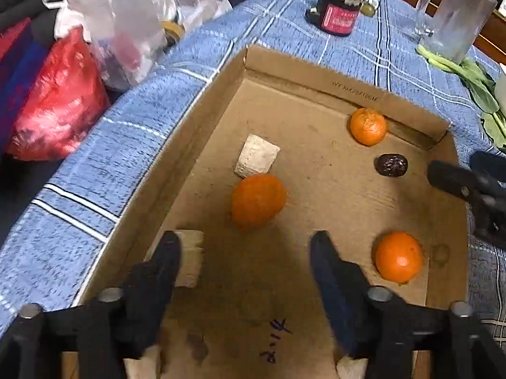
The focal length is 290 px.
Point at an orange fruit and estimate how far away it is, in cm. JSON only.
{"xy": [259, 197], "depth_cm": 15.9}
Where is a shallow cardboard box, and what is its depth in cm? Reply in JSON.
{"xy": [256, 281], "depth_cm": 16.0}
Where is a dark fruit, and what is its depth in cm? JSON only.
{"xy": [393, 165], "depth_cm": 21.1}
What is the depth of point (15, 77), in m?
0.414
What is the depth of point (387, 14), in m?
0.429
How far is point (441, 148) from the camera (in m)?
0.224
